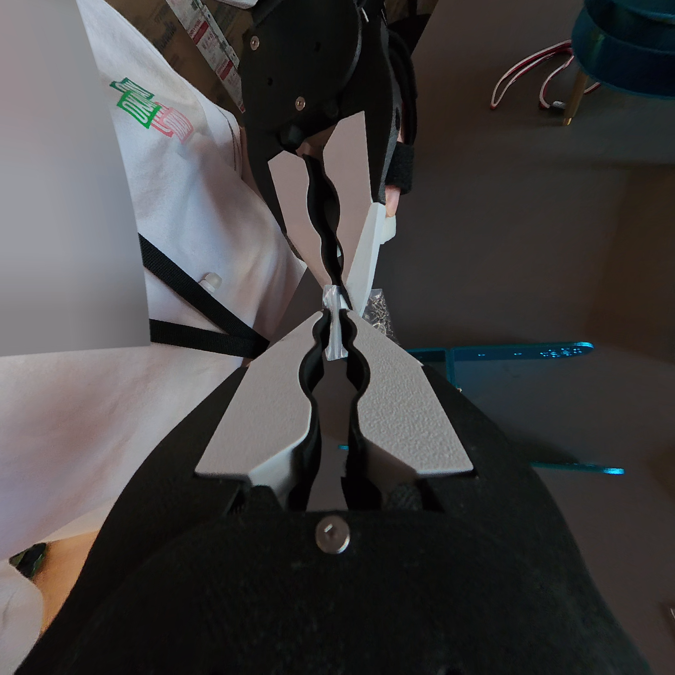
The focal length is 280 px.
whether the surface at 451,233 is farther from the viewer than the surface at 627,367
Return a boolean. True
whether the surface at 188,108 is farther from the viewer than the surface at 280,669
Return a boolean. True
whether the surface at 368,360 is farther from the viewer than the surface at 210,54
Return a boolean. False
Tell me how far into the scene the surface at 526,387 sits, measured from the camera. ~155 mm
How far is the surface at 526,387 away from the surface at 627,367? ~45 mm
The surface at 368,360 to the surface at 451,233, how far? ~147 mm
